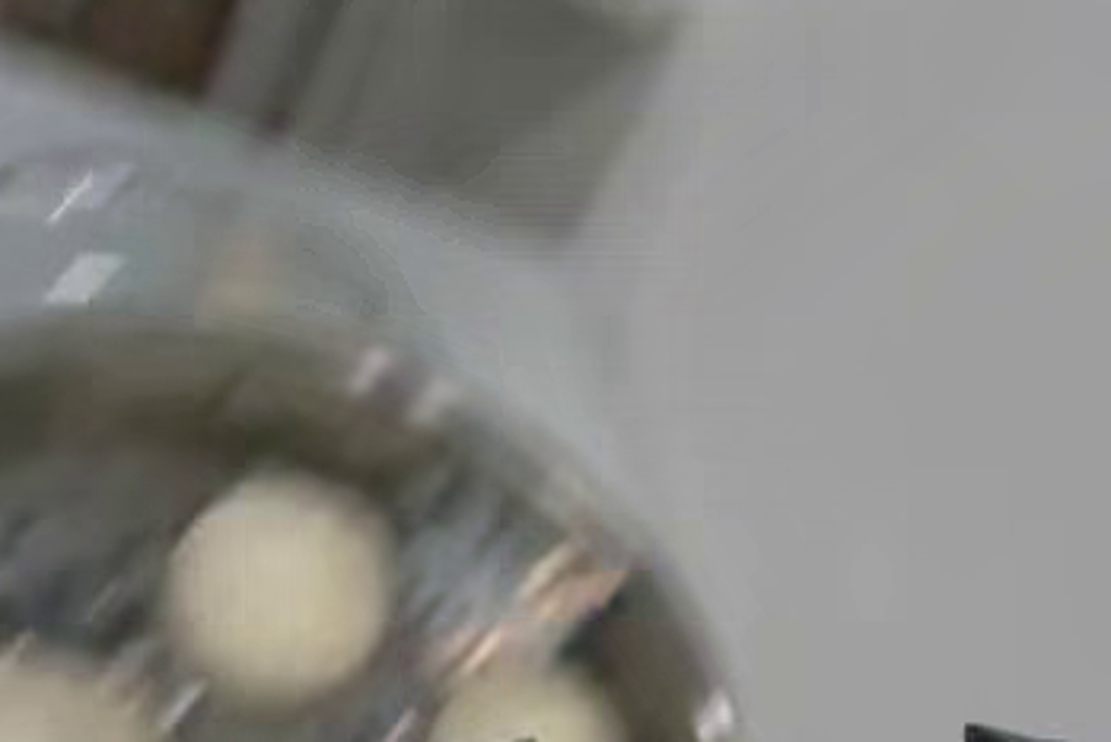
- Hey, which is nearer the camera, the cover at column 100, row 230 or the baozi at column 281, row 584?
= baozi
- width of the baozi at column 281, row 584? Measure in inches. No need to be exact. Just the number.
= 3
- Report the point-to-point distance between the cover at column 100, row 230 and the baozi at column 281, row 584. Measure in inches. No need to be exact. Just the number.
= 16
